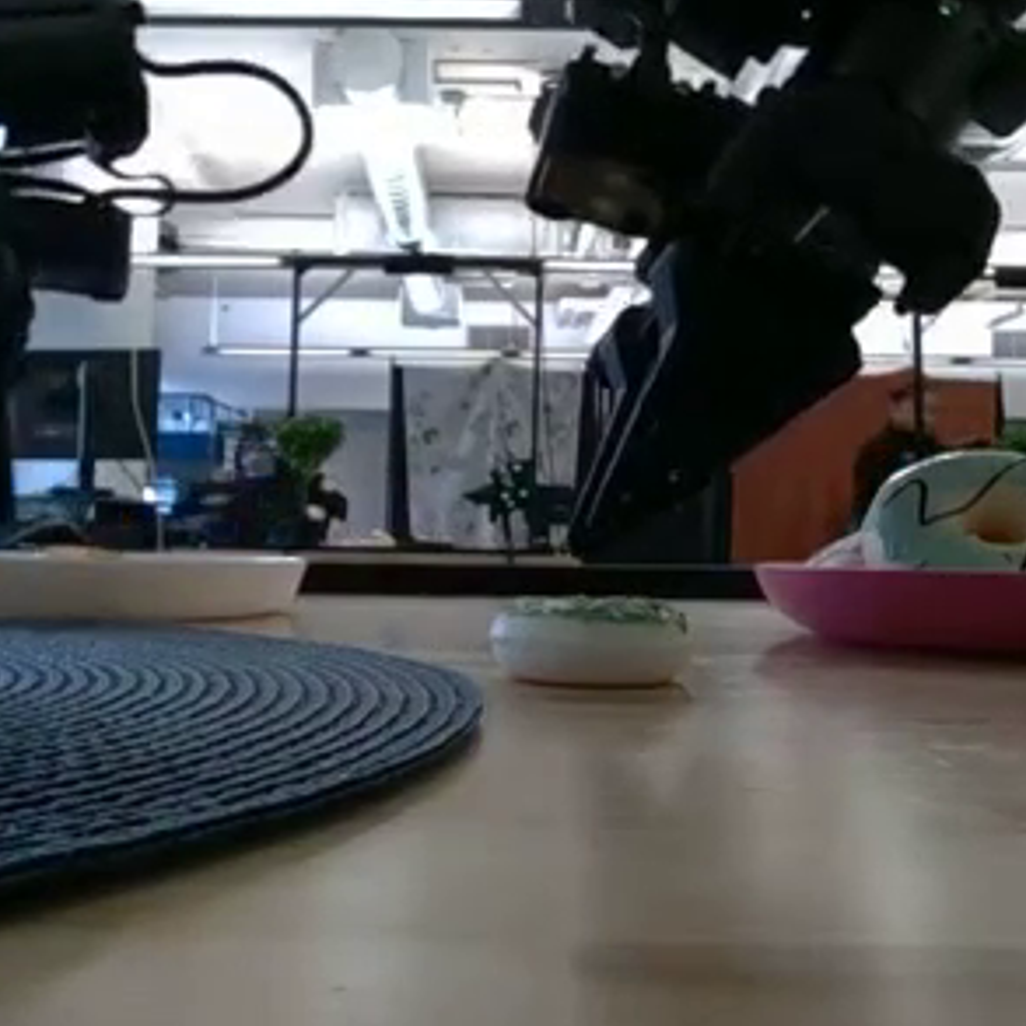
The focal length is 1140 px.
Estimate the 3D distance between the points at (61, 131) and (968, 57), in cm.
36.9
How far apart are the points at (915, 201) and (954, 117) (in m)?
0.115
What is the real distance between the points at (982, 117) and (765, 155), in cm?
17.4
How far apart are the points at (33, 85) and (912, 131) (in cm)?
35.5
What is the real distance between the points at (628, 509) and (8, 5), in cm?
37.7
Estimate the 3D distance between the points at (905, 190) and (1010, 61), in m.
0.143
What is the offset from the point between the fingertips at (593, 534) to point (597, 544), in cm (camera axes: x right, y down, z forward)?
0.3, 0.5, 1.6
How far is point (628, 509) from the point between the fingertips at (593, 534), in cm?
2.2
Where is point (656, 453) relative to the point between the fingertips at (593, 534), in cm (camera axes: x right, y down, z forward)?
1.5, -2.3, -1.9
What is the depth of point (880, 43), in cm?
34.4
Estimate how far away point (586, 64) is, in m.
0.322
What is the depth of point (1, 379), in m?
0.452
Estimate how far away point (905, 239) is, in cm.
25.3
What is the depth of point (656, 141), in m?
0.329
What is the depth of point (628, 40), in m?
0.315
